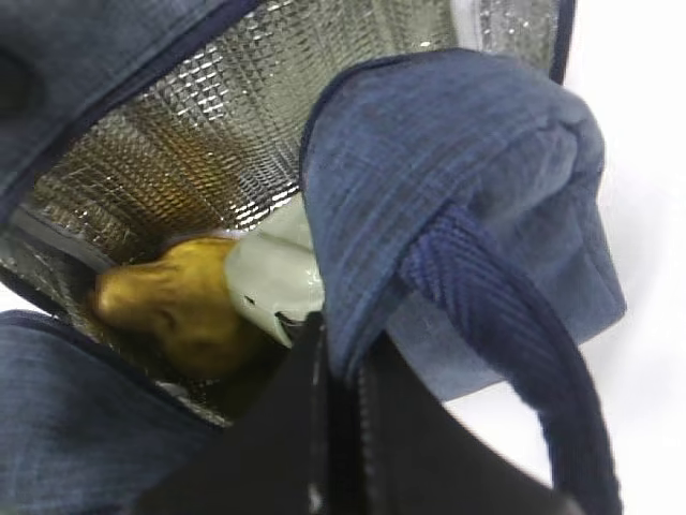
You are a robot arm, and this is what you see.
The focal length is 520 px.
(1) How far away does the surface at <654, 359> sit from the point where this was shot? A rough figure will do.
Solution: approximately 27 cm
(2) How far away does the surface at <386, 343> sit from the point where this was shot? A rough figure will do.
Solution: approximately 10 cm
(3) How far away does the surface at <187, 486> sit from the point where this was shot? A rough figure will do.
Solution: approximately 6 cm
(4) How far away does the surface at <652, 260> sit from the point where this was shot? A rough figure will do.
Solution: approximately 28 cm
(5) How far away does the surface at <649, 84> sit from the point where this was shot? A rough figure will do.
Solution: approximately 31 cm
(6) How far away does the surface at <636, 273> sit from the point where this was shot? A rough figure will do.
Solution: approximately 28 cm
